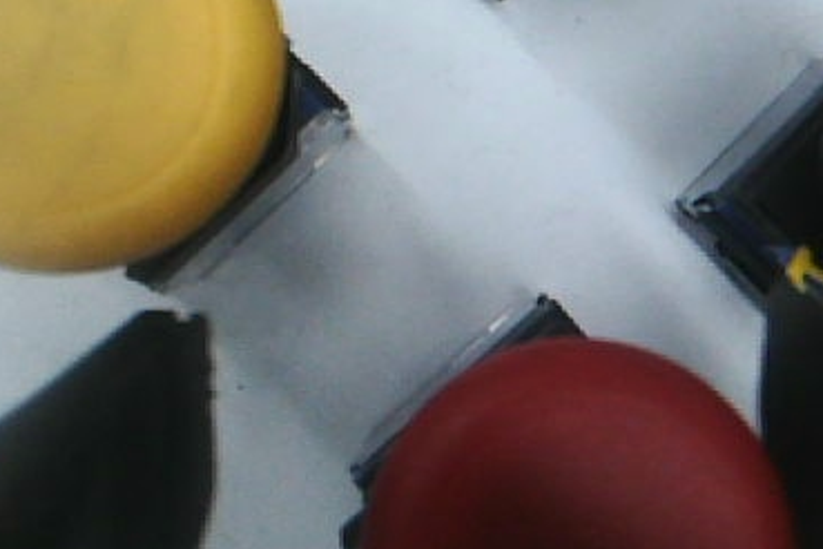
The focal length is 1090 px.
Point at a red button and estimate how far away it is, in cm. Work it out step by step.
Position in the image: (578, 530)
Edge pixels: (364, 505), (783, 505)
Size in pixels = 783 - 364 = 419 px
Actual size ~ 3.7 cm
Distance = focal length * actual size / size in pixels = 1090 * 3.7 / 419 = 9.6 cm
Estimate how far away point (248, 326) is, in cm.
16.6
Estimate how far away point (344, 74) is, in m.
0.17
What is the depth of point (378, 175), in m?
0.17
